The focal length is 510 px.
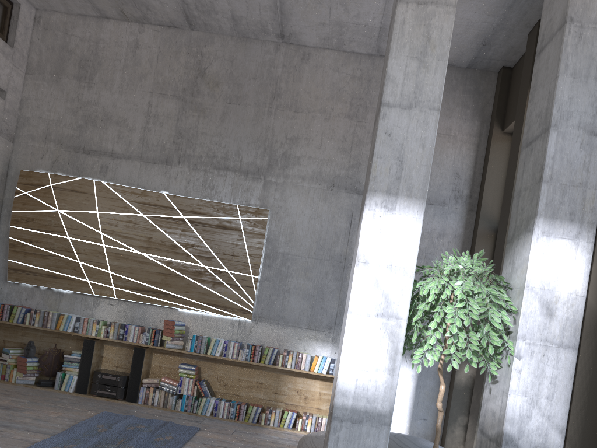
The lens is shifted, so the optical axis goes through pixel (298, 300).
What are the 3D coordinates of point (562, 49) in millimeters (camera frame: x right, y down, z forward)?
(1785, -1699, 3452)

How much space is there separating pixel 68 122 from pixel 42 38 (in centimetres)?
124

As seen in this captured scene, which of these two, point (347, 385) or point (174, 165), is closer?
point (347, 385)

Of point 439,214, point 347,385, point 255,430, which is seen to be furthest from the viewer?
point 439,214

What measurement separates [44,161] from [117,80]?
1507mm

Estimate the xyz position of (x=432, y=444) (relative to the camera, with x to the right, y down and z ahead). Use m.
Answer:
(1.18, 1.27, 4.51)

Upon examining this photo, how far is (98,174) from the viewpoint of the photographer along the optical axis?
7042mm

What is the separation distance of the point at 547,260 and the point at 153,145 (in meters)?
5.46

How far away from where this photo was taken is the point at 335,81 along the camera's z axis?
6937mm

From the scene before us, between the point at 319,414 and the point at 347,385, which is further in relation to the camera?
the point at 319,414

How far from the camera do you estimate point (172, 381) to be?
21.7 feet

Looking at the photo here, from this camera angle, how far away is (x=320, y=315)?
6.89 meters

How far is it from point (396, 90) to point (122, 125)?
4806mm

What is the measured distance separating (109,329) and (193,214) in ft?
6.22

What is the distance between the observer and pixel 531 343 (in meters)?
3.42

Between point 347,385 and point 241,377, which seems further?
point 241,377

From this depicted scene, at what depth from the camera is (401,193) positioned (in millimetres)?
3479

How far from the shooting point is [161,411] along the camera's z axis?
6564 mm

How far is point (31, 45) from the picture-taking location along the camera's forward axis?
7.12 meters

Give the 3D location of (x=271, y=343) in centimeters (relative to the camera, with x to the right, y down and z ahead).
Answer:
(-37, 58, 690)

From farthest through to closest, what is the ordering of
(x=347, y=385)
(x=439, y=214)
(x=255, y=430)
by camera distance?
1. (x=439, y=214)
2. (x=255, y=430)
3. (x=347, y=385)

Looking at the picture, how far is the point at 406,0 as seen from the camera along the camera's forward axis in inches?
138

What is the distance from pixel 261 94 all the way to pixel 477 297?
15.8 feet
